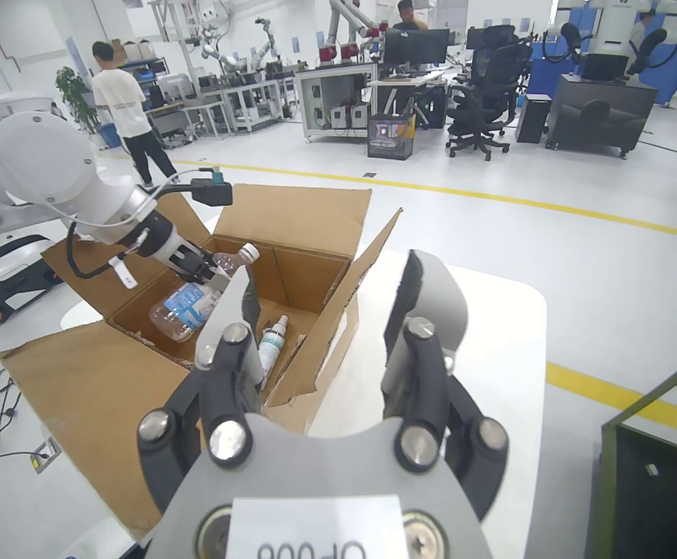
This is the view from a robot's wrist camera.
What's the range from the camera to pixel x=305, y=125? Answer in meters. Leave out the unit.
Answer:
3.55
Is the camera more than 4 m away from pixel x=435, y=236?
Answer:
No.
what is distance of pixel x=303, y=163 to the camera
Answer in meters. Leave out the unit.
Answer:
2.97
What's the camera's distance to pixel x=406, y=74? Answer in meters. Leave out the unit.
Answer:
2.88
